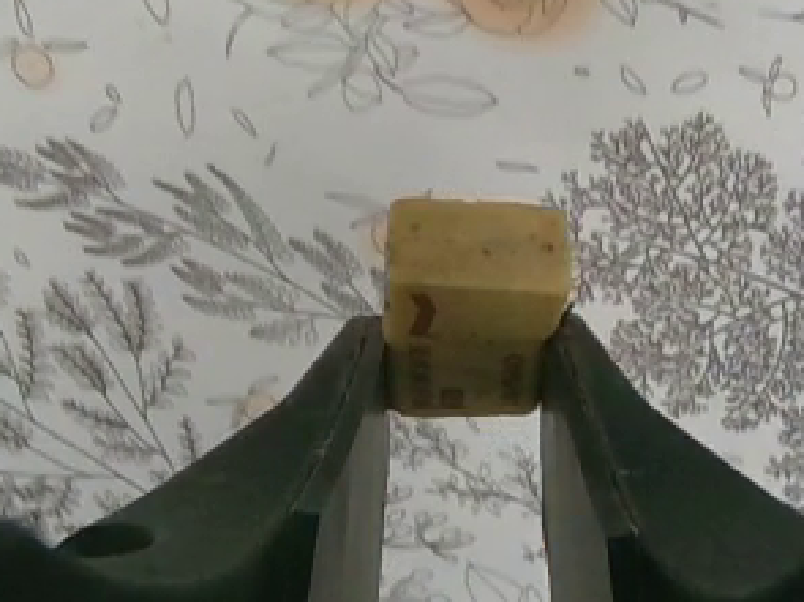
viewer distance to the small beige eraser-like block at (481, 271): 12.4 cm
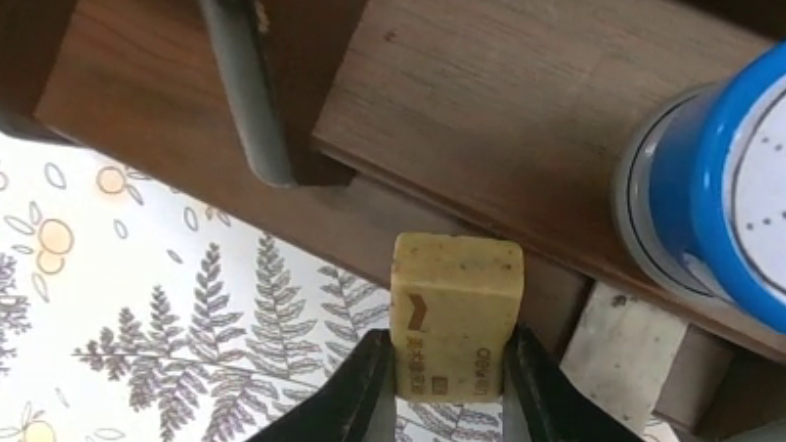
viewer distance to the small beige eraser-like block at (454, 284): 12.5 cm
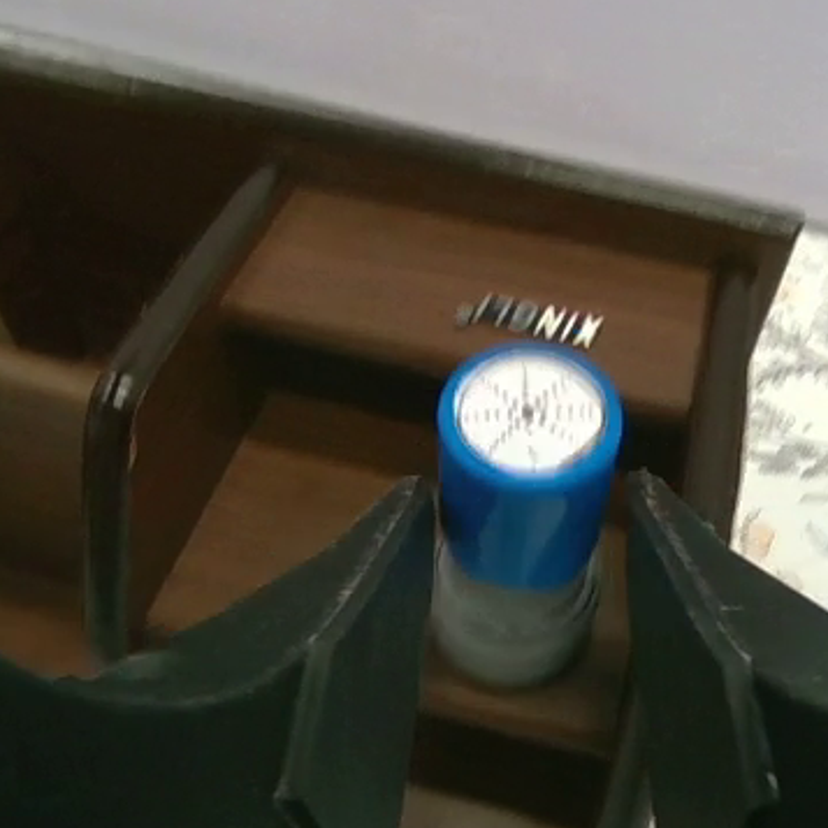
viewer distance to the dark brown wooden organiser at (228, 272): 17.6 cm
